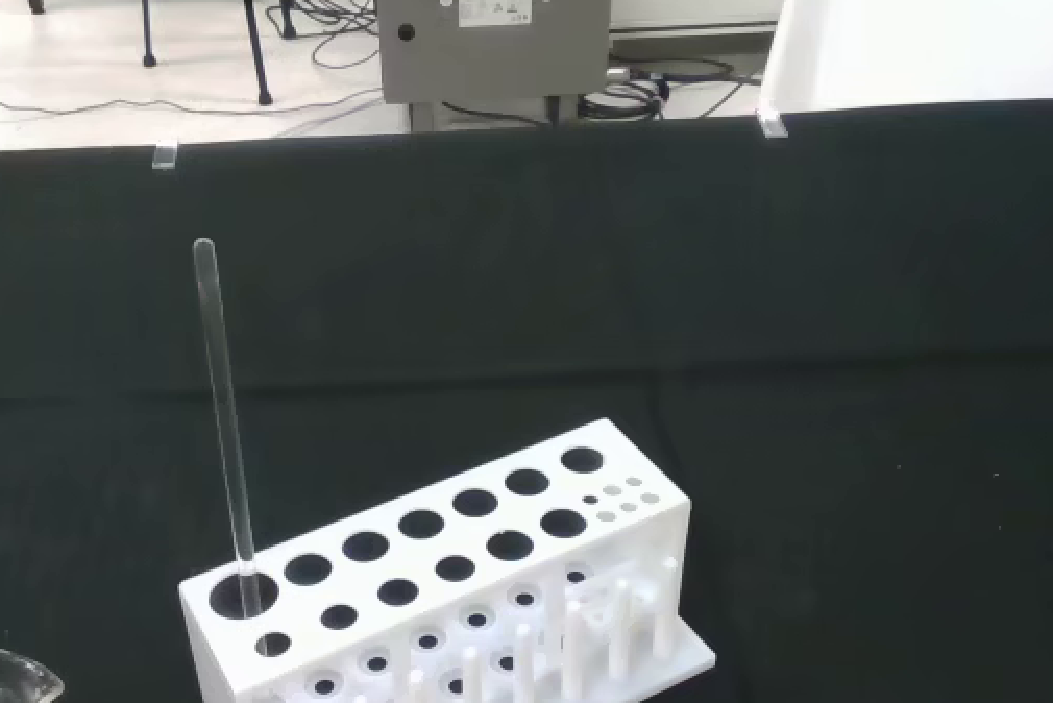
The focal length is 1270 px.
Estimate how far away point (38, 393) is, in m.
0.82
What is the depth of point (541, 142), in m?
1.05
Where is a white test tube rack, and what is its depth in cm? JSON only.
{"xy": [455, 635], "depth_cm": 57.7}
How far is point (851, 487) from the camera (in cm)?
72.9
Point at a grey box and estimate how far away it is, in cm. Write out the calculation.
Pixel: (493, 13)
Edges: (378, 17), (607, 17)
Size in pixels = 607 − 378 = 229 px
Physical size ≈ 40.6 cm
Depth = focal length × physical size ÷ size in pixels = 1270 × 40.6 ÷ 229 = 225.2 cm
